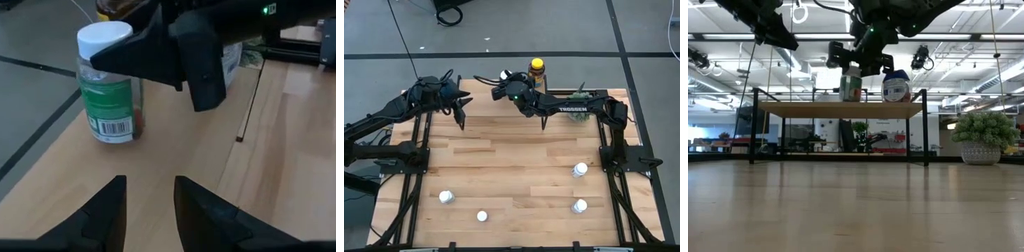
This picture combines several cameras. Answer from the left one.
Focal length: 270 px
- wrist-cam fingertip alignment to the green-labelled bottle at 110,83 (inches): left by 1.1; up by 0.9
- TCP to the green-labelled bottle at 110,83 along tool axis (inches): 5.7
